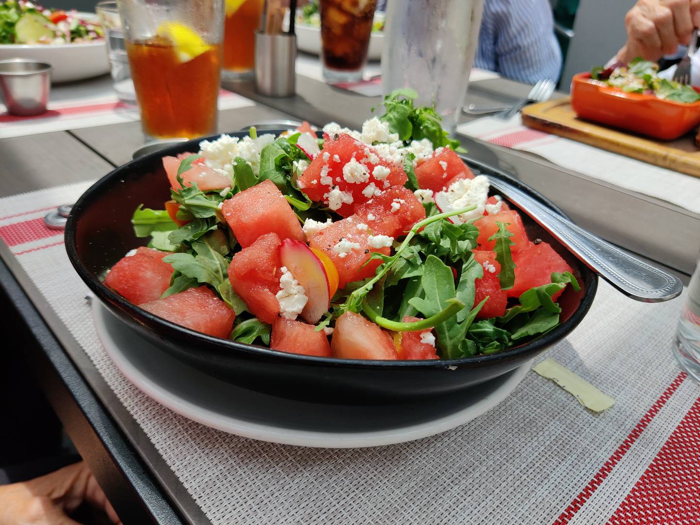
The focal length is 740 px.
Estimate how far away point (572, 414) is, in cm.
38.6
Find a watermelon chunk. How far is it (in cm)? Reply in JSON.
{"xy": [348, 174], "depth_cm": 40.1}
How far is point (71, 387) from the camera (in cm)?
37.5
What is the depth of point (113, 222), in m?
0.43
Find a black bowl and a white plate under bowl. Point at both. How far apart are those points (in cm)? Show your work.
Black bowl: pixel (259, 363), depth: about 30.6 cm
White plate under bowl: pixel (285, 411), depth: about 33.7 cm
Difference across the image: about 2.7 cm
Depth difference = 33.7 - 30.6 = 3.1 cm
Straight-line distance = sqrt(difference across the image^2 + depth difference^2) = sqrt(2.7^2 + 3.1^2) = 4.1 cm
